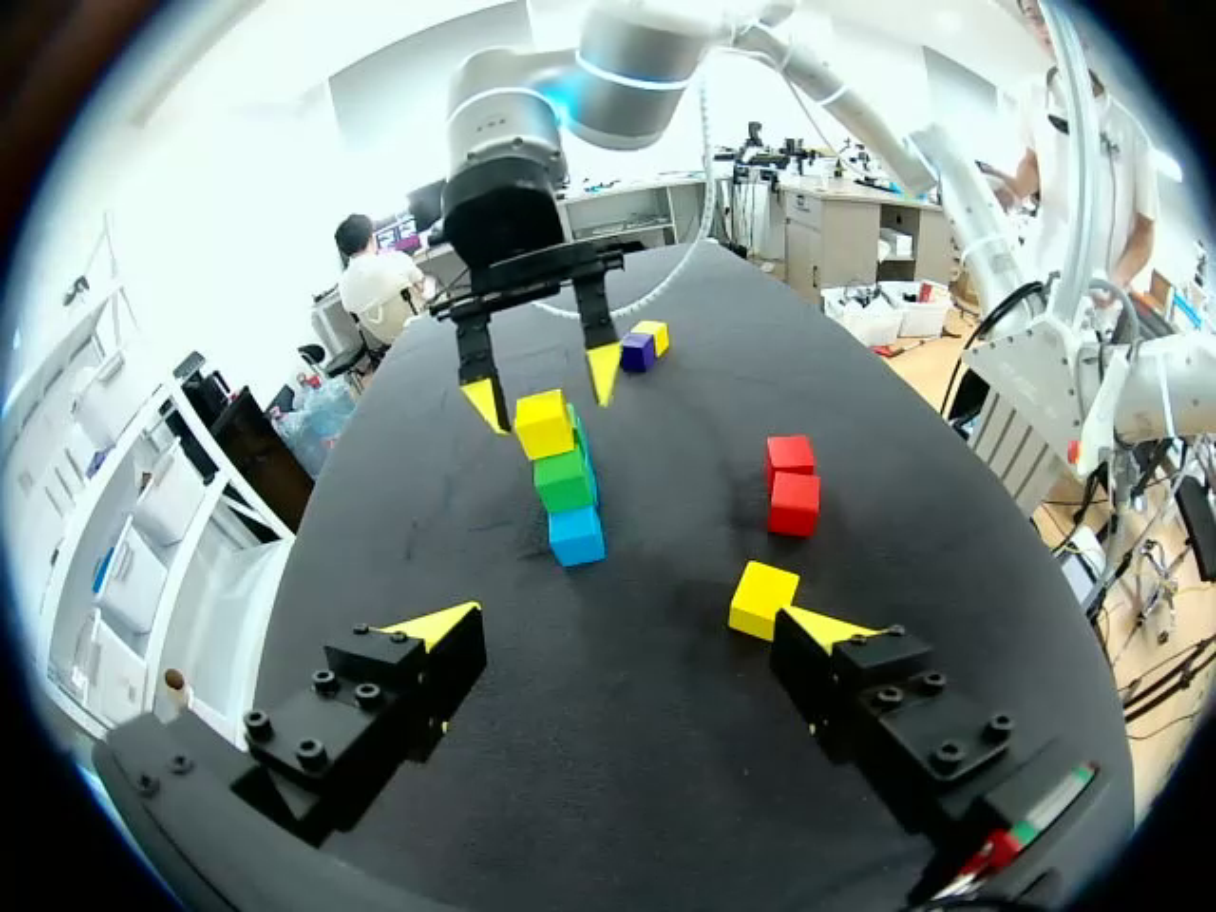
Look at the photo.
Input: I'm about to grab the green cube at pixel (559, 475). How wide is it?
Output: 3.4cm.
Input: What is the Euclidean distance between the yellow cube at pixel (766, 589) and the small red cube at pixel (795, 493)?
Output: 7.2cm.
